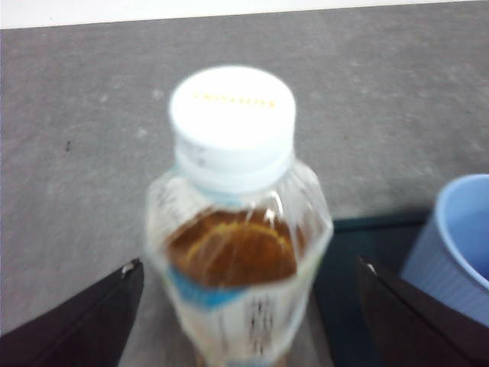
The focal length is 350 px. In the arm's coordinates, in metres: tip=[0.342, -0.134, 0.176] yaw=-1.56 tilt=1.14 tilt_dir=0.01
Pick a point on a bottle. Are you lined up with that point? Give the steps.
Bottle: pixel (233, 253)
Where the gripper would land if it went straight down: (252, 267)
Gap right in the image: about -0.006 m
Gap up in the image: about -0.006 m, ignoring height (the point only appears above the landing spot because of the viewpoint)
Image right, in the arm's axes = (cos(yaw), sin(yaw)) = (cos(-1.56), sin(-1.56)) = (0.011, -1.000)
Image up, in the arm's axes = (-sin(yaw), cos(yaw)) = (1.000, 0.011)
Move = gap right * image right + gap up * image up = -0.006 * (0.011, -1.000) + (-0.006) * (1.000, 0.011) = (-0.006, 0.006) m
New position = tip + move = (0.342, -0.134) + (-0.006, 0.006) = (0.336, -0.128) m
Length of the move = sqrt((-0.006)^2 + 0.006^2) = 0.008 m
Lined up (within 0.02 m)? 0.008 < 0.02, so yes
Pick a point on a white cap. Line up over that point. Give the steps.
White cap: pixel (233, 107)
Where the gripper would land if it went straight down: (252, 267)
Gap right in the image: about -0.006 m
Gap up in the image: about 0.015 m
Image right, in the arm's axes = (cos(yaw), sin(yaw)) = (cos(-1.56), sin(-1.56)) = (0.011, -1.000)
Image up, in the arm's axes = (-sin(yaw), cos(yaw)) = (1.000, 0.011)
Move = gap right * image right + gap up * image up = -0.006 * (0.011, -1.000) + 0.015 * (1.000, 0.011) = (0.015, 0.006) m
New position = tip + move = (0.342, -0.134) + (0.015, 0.006) = (0.357, -0.128) m
Length of the move = sqrt(0.015^2 + 0.006^2) = 0.016 m
Lined up already (within 0.02 m)? 0.016 < 0.02, so yes
